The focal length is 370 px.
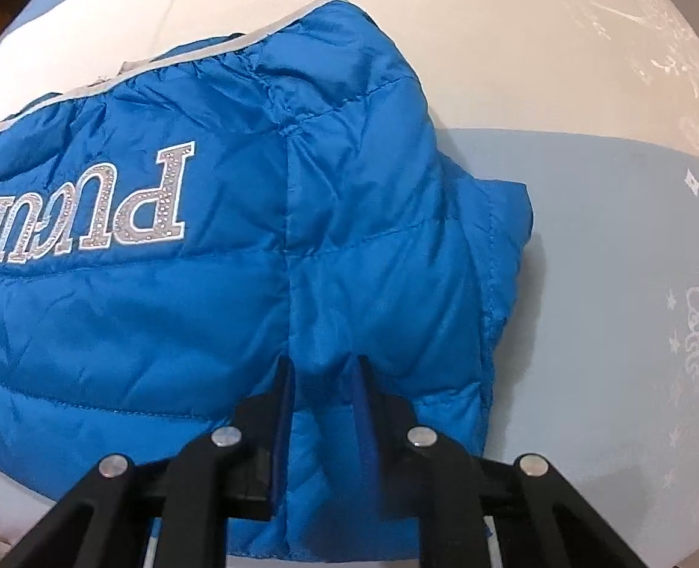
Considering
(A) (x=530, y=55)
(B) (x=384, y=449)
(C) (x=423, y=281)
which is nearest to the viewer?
(B) (x=384, y=449)

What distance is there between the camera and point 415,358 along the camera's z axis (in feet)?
0.451

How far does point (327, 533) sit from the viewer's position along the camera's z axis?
0.125m

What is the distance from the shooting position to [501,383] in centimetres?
17.3

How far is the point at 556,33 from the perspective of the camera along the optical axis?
0.701ft

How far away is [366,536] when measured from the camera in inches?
4.93

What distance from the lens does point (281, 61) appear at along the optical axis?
16.5 cm

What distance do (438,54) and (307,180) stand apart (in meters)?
0.147

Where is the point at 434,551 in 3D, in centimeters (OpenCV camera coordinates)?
(1.5, 4.5, 4.9)

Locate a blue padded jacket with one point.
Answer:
[212, 281]

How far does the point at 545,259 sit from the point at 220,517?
0.192 m

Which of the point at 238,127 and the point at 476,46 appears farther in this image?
the point at 476,46

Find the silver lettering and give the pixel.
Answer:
(101, 212)

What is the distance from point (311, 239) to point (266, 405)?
80mm

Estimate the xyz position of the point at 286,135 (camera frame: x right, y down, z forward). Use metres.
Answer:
(-0.030, -0.072, 0.167)

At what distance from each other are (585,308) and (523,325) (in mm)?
42

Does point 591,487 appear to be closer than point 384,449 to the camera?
No

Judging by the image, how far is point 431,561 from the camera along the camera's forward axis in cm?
4.8

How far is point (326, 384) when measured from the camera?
0.466 feet
